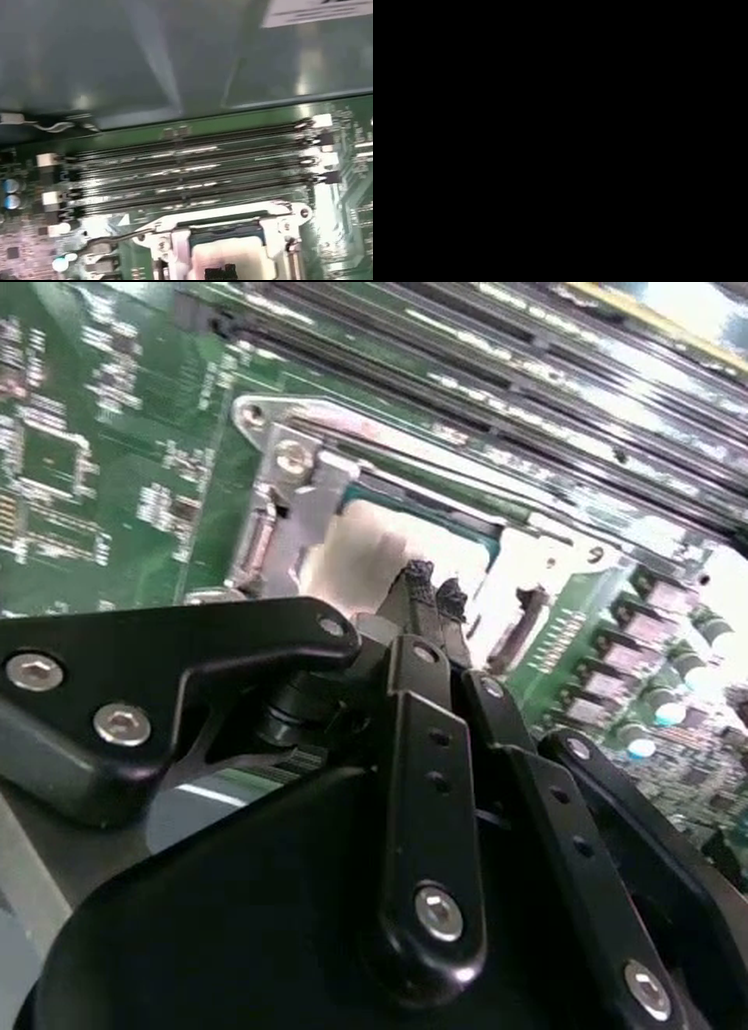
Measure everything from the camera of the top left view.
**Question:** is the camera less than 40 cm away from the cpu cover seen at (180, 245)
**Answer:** yes

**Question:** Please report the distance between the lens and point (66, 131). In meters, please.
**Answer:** about 0.177 m

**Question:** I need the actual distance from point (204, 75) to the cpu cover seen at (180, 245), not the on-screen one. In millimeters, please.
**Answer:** about 97 mm

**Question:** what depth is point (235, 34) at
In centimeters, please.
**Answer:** about 8.3 cm

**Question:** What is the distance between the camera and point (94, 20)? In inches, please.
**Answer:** about 2.9 in

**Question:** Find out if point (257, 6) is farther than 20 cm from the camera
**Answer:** no

